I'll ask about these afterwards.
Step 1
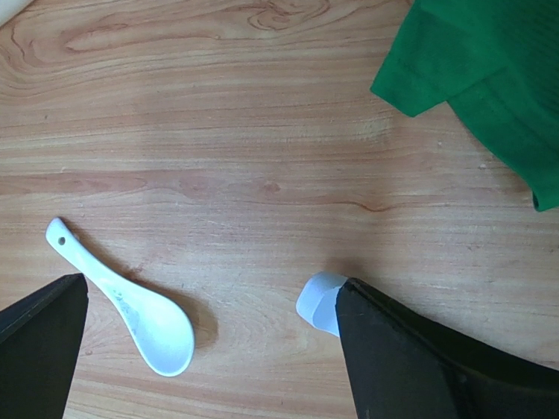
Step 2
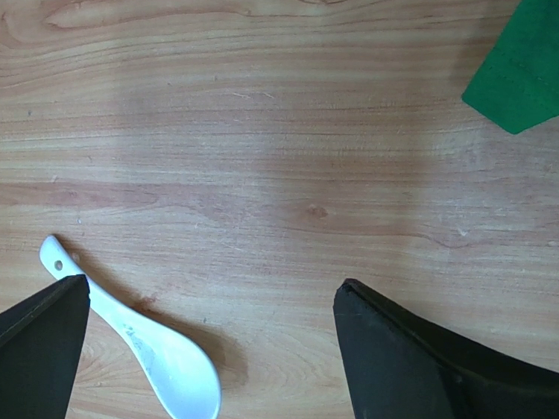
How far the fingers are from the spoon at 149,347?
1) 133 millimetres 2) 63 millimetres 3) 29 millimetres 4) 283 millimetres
1) 133 millimetres
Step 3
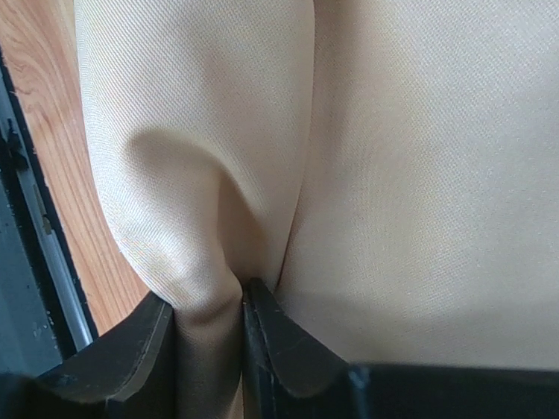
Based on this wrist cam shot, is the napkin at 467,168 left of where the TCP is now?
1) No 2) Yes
1) No
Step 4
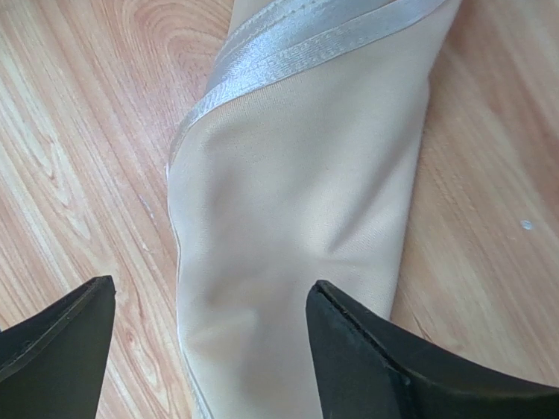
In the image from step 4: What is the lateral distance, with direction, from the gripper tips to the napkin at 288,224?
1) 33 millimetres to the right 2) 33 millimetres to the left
1) 33 millimetres to the right
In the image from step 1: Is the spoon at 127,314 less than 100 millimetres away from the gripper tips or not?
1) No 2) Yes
1) No
